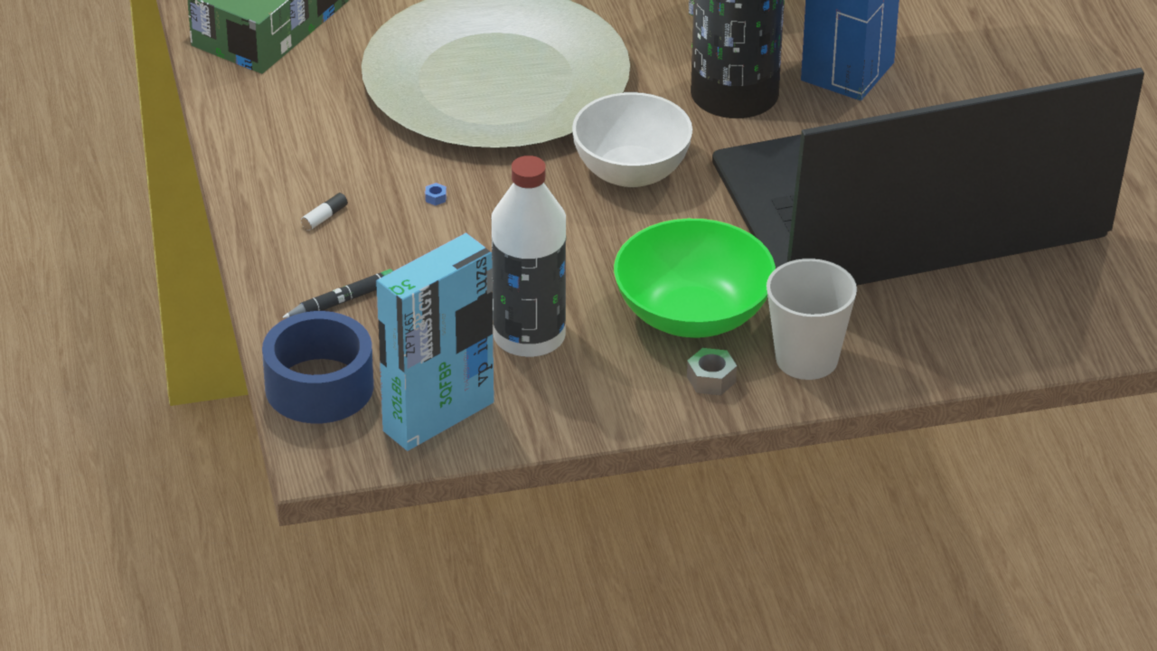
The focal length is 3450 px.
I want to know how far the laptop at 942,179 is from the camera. 10.2 feet
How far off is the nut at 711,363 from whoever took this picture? 10.2 feet
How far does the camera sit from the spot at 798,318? 10.0 feet
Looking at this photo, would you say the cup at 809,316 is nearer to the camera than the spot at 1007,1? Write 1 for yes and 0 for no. 1
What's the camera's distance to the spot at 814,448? 13.7 feet
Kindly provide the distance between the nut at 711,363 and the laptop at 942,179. 0.9 feet
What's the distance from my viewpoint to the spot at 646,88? 11.2 feet
